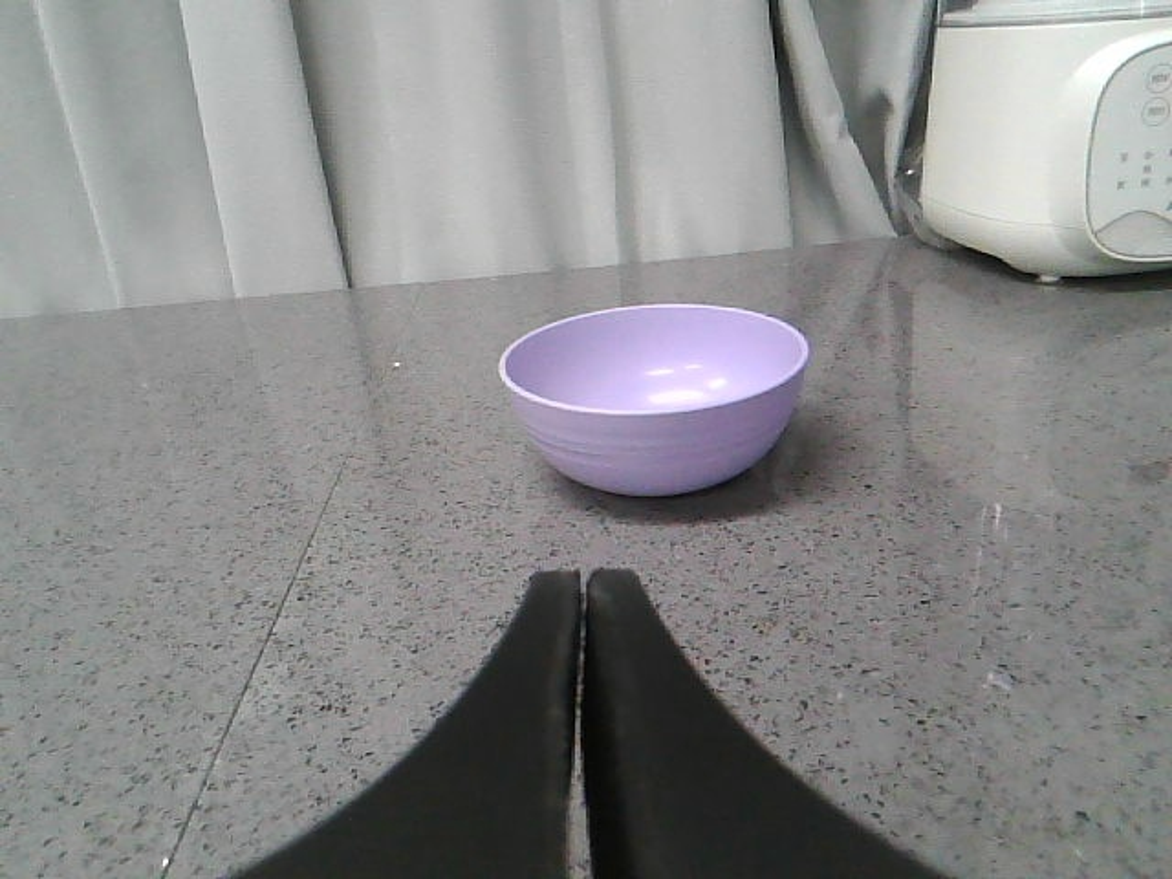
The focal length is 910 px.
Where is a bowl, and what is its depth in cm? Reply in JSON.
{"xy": [656, 394], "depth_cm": 44.9}
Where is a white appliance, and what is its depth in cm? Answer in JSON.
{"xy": [1052, 134], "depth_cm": 56.8}
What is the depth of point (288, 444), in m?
0.483
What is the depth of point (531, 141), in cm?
74.4
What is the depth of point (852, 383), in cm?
49.4
